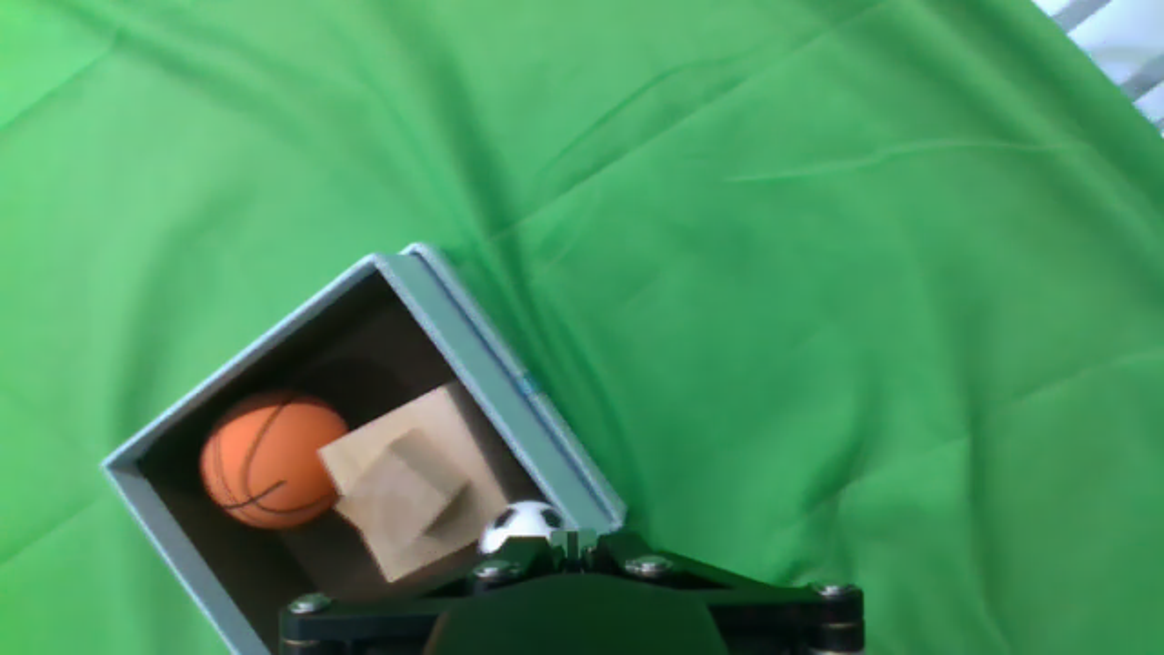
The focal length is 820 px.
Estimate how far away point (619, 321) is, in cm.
37.5
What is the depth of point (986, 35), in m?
0.348
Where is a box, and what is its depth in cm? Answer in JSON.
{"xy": [390, 335], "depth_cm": 38.5}
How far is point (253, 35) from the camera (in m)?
0.391
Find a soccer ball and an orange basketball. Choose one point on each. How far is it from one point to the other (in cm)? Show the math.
Soccer ball: pixel (531, 519), depth ≈ 29.6 cm
Orange basketball: pixel (264, 473), depth ≈ 33.3 cm
Offset in the image plane ≈ 11.1 cm
Depth offset = 33.3 - 29.6 = 3.7 cm
Total distance = √(offset in the image plane² + depth offset²) = √(11.1² + 3.7²) = 11.7 cm
